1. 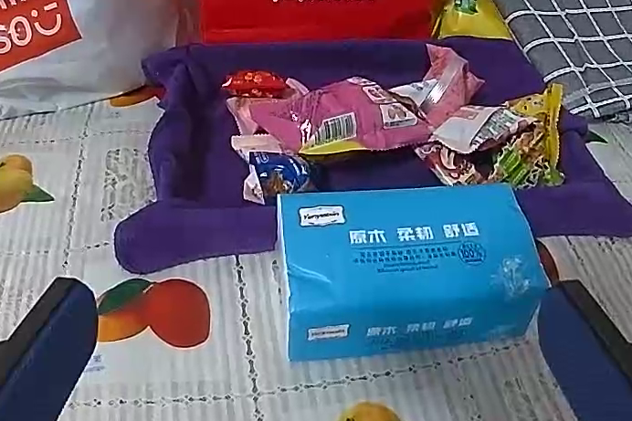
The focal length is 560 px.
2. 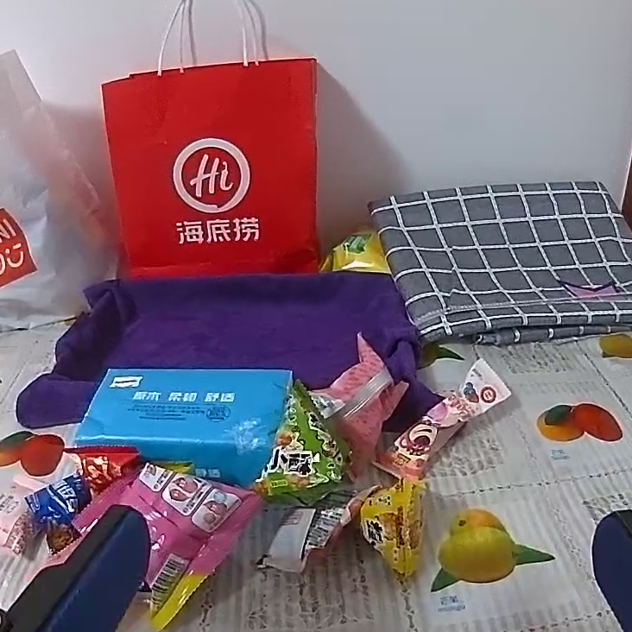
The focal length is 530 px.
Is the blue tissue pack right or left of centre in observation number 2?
left
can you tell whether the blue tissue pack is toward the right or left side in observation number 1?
right
